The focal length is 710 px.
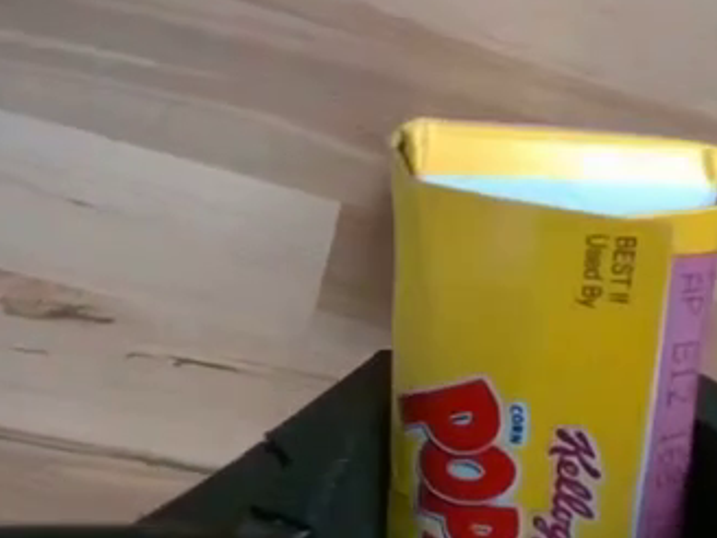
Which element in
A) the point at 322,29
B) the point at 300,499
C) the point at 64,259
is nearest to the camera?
the point at 300,499

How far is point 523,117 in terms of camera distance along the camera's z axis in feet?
0.62

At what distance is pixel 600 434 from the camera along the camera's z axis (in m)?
0.07

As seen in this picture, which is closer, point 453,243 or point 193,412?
point 453,243

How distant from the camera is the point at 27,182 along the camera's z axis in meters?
0.21

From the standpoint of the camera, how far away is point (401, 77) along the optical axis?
0.19 m

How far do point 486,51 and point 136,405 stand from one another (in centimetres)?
14.4

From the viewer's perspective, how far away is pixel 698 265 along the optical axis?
0.07 meters

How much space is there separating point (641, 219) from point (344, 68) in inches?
5.37

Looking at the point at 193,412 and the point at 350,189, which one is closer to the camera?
the point at 350,189

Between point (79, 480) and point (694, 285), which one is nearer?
point (694, 285)

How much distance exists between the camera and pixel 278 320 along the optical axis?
210 mm

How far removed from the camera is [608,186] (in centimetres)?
7.0

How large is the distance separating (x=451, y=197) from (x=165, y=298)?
6.05 inches

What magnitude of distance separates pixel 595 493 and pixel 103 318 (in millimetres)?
172

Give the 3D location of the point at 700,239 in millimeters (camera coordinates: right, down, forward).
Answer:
(35, -3, 69)

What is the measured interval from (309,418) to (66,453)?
170 mm

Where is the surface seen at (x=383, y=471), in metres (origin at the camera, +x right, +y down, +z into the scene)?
(0.003, 0.024, 0.087)

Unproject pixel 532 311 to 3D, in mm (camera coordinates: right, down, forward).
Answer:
(18, 4, 72)

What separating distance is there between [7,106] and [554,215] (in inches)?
7.04

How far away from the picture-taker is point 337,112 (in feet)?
0.64

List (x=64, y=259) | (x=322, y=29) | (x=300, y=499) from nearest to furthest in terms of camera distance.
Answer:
(x=300, y=499) → (x=322, y=29) → (x=64, y=259)

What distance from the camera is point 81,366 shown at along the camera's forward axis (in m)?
0.22
